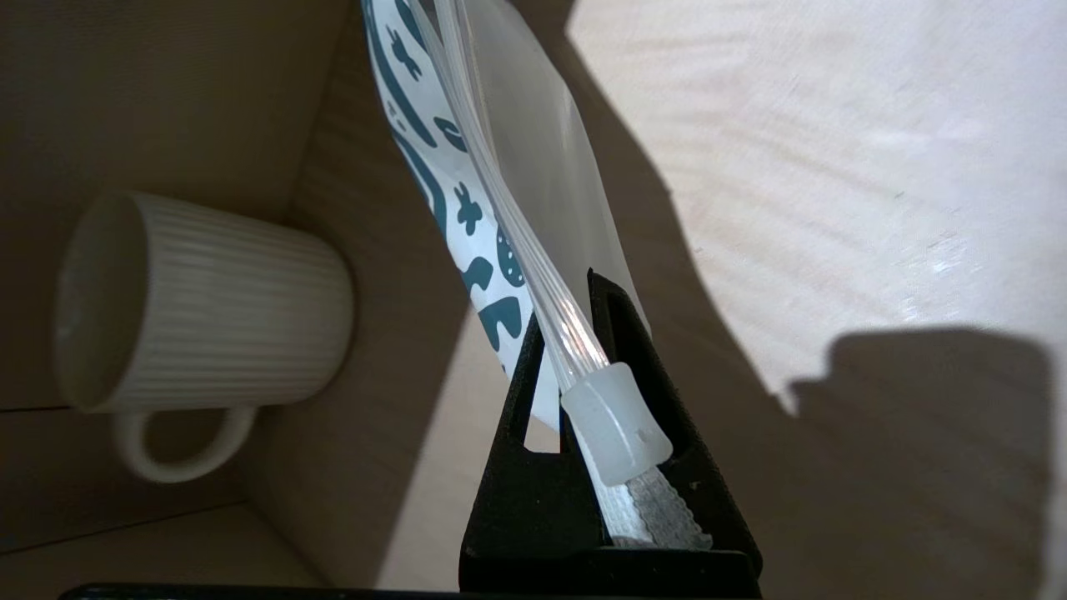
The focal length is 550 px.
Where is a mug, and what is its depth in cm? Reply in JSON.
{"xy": [205, 298], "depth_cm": 21.0}
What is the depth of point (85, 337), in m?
0.231
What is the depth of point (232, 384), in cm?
23.2
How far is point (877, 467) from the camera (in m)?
0.156
